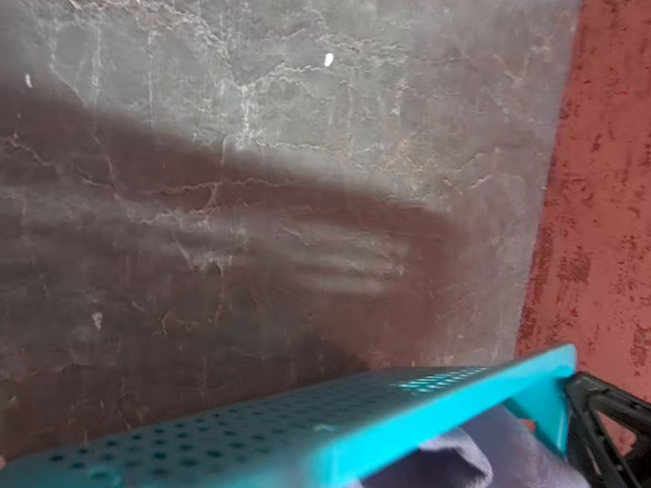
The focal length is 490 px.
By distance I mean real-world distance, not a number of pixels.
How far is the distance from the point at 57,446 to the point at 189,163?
0.116m

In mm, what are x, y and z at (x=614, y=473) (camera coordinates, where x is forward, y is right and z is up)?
(311, 154, -121)

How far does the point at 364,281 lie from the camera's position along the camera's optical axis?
330mm

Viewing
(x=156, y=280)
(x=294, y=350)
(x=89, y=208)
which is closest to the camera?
(x=89, y=208)

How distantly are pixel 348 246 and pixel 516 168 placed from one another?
30.8 cm

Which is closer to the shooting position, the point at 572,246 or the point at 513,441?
the point at 513,441

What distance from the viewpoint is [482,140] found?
0.474 metres

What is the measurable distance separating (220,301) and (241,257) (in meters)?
0.023

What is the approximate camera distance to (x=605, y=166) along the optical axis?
0.713m

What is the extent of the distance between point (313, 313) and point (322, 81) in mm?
117

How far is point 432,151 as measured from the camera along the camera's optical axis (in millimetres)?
395

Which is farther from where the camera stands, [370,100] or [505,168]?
[505,168]

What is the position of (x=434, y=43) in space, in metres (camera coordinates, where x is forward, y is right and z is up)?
(0.380, 0.068, 0.126)

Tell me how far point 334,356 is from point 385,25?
18.8cm

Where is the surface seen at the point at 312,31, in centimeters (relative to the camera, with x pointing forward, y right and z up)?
(26.4, -1.0, 9.9)

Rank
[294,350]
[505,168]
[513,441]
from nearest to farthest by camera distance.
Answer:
[294,350] < [513,441] < [505,168]

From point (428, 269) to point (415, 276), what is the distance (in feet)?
0.068

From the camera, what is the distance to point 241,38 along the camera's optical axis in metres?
0.222

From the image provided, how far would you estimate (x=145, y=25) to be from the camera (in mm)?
178

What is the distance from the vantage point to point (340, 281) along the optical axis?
305mm

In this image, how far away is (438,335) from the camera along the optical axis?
440mm

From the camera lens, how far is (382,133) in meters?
0.333
